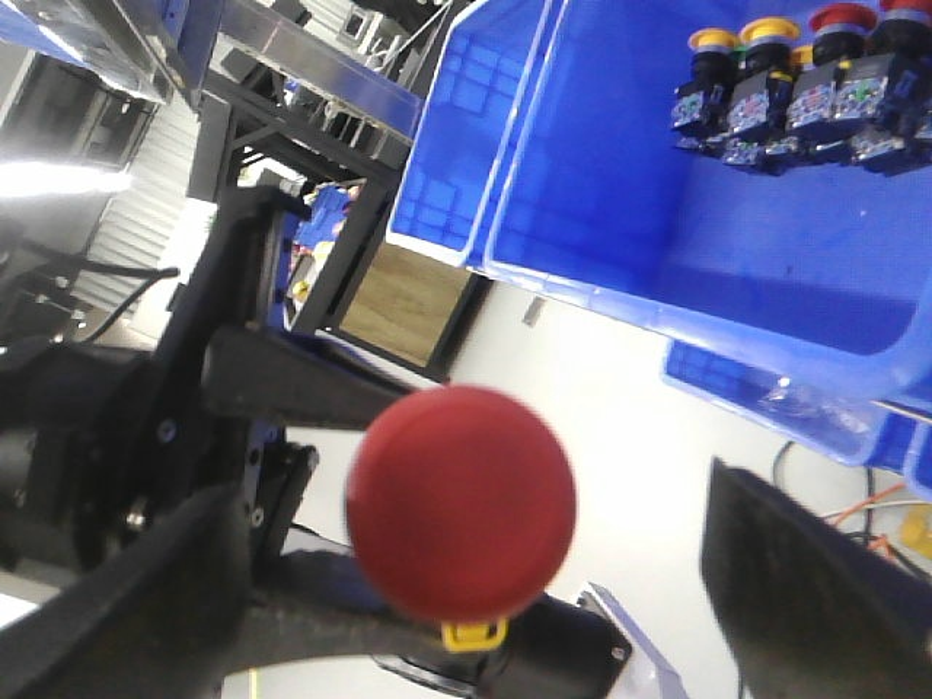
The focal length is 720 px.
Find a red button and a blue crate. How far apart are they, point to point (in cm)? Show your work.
Red button: pixel (460, 494), depth ≈ 11.0 cm
Blue crate: pixel (797, 277), depth ≈ 49.3 cm
Difference in the image plane ≈ 23.8 cm
Depth difference = 49.3 − 11.0 = 38.3 cm
Distance = √(difference in the image plane² + depth difference²) = √(23.8² + 38.3²) = 45.1 cm
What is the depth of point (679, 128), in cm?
57.4
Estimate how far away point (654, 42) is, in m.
0.61
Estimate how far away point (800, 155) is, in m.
0.50
